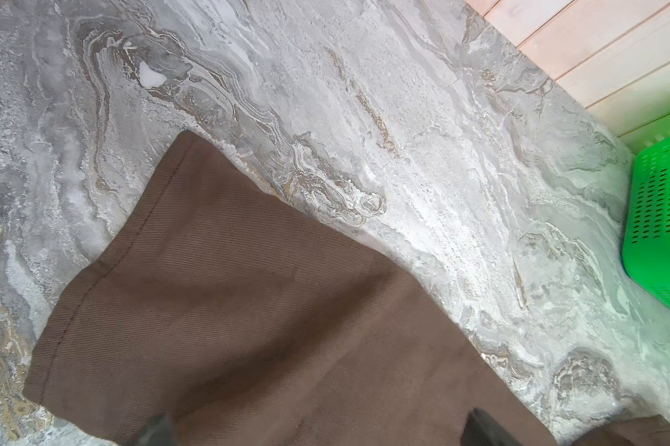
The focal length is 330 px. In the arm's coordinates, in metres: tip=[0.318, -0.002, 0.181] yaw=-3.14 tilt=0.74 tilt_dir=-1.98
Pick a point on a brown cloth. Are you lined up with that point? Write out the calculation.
Brown cloth: at (234, 321)
Spot straight below the gripper: (237, 359)
Gap right in the image: about -0.003 m
Gap up in the image: about 0.026 m
Image right, in the arm's axes = (cos(yaw), sin(yaw)) = (cos(-3.14), sin(-3.14)) = (-1.000, -0.002)
Image up, in the arm's axes = (-sin(yaw), cos(yaw)) = (0.002, -1.000)
Move = gap right * image right + gap up * image up = -0.003 * (-1.000, -0.002) + 0.026 * (0.002, -1.000) = (0.003, -0.026) m
New position = tip + move = (0.318, -0.002) + (0.003, -0.026) = (0.321, -0.028) m
Length of the move = sqrt(0.003^2 + (-0.026)^2) = 0.026 m
Lined up (within 0.02 m)? 0.026 >= 0.02, so no
